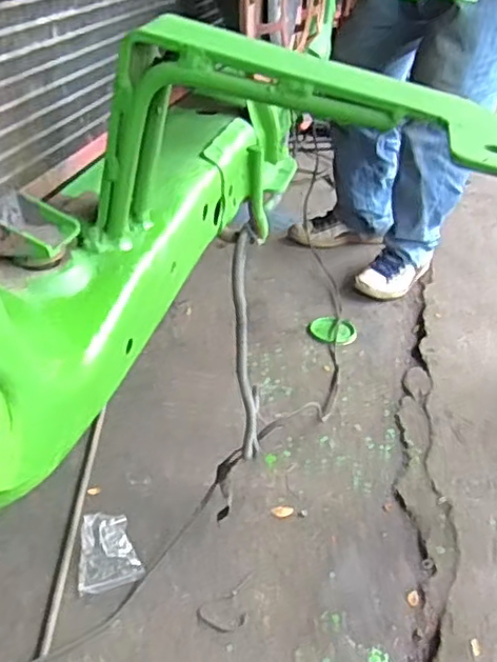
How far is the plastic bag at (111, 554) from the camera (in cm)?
84.8
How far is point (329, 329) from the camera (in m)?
1.357
